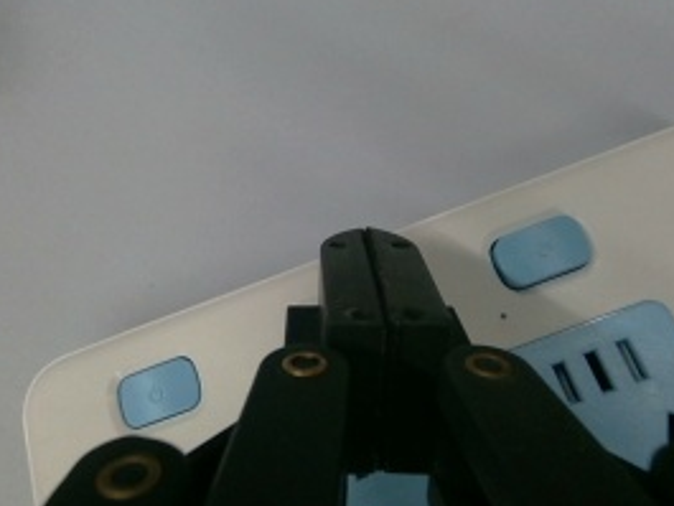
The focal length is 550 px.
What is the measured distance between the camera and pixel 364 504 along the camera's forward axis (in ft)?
0.273

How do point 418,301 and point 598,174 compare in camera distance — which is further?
point 598,174

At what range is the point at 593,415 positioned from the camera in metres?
0.105

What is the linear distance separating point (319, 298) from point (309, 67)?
3.72 inches

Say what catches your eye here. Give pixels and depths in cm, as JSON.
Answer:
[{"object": "power strip", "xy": [660, 207], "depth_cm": 11.5}]

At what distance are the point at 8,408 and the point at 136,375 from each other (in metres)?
0.058

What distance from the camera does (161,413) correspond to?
0.375 feet

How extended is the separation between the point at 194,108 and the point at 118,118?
0.083ft

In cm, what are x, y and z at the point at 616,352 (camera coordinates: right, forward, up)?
(5.3, 10.8, -1.9)

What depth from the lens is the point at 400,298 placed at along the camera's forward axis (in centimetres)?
8.1

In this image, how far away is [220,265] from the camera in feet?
0.492

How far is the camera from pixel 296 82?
0.162 m

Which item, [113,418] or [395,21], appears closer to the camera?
[113,418]

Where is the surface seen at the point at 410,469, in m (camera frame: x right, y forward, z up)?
(0.010, 0.081, -0.031)

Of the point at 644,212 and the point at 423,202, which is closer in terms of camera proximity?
the point at 644,212

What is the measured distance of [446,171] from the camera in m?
0.148

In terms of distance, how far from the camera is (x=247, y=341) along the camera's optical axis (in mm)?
116
